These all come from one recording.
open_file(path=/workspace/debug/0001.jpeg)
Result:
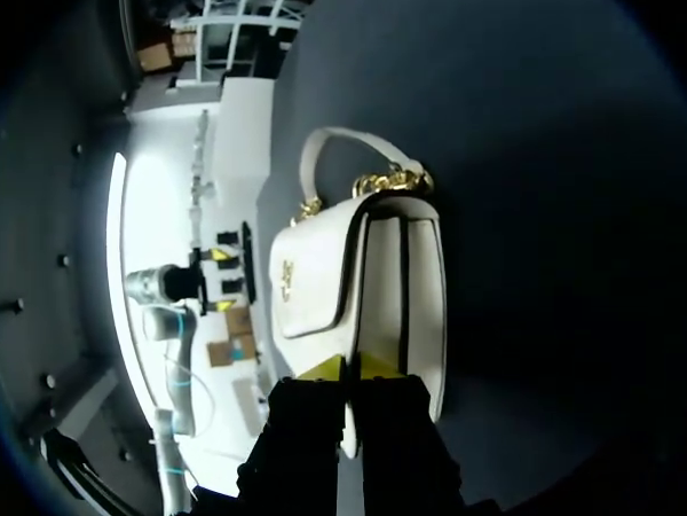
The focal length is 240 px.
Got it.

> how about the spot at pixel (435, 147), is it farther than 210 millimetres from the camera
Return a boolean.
false
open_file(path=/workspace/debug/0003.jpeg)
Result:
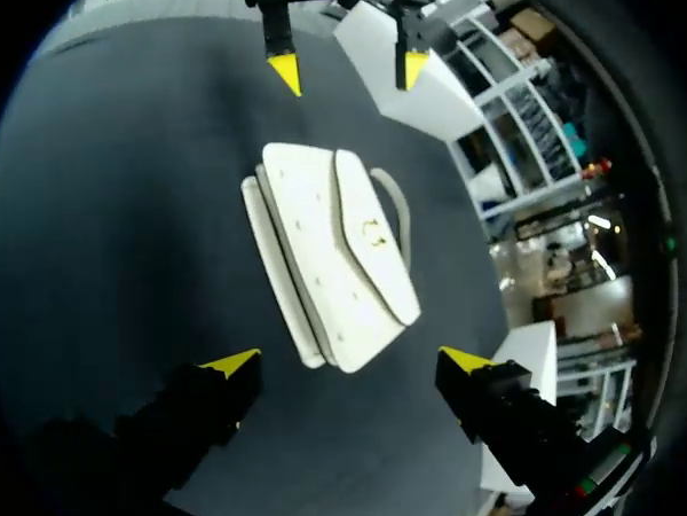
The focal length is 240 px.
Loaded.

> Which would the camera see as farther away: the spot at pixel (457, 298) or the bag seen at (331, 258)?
spot at pixel (457, 298)
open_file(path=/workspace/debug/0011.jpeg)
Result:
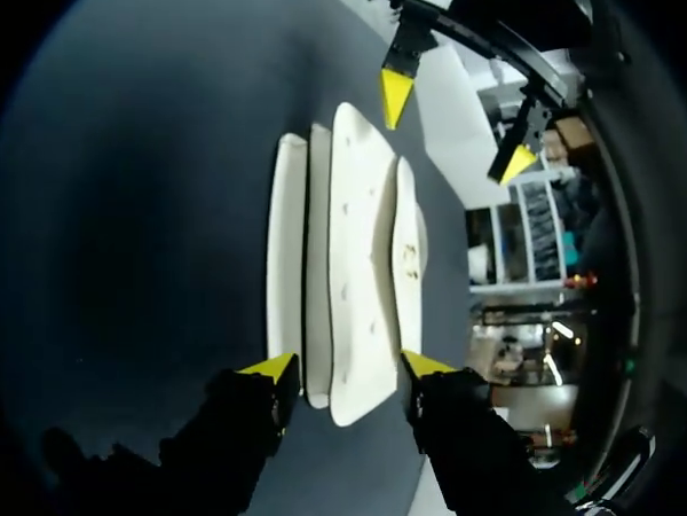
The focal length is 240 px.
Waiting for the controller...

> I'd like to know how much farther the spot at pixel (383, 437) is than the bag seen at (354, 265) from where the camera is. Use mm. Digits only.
98
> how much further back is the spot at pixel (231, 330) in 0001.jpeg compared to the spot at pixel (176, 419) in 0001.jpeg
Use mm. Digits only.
1916
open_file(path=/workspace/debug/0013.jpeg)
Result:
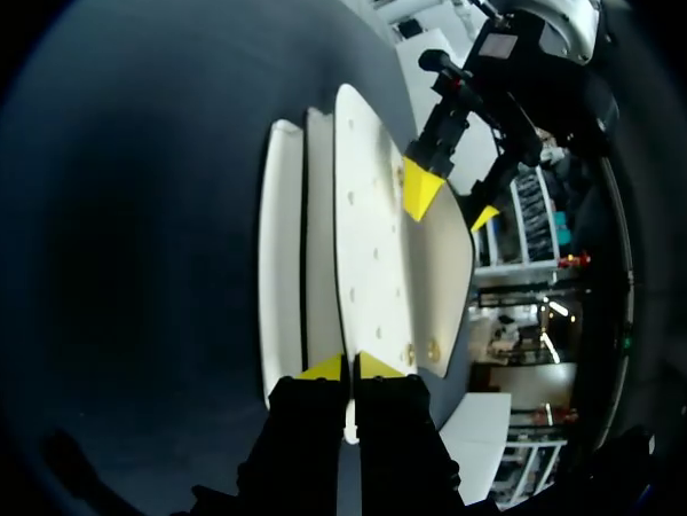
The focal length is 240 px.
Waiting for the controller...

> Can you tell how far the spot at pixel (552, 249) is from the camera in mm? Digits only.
1721
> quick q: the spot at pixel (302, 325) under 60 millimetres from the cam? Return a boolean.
false
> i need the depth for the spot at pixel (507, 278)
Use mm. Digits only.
2107
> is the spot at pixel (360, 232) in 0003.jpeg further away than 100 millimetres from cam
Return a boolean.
true
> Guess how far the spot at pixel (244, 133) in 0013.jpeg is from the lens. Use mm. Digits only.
135
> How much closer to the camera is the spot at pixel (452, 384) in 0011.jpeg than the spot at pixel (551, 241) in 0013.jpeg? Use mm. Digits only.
1667
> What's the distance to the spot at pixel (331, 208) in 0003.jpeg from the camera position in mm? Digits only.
211
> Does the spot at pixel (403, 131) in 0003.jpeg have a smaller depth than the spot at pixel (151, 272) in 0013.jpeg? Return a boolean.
false
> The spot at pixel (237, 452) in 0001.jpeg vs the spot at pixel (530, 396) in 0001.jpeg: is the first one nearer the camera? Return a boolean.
false
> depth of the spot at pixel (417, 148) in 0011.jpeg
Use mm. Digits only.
398
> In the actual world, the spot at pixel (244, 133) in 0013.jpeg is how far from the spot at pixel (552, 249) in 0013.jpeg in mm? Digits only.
2633
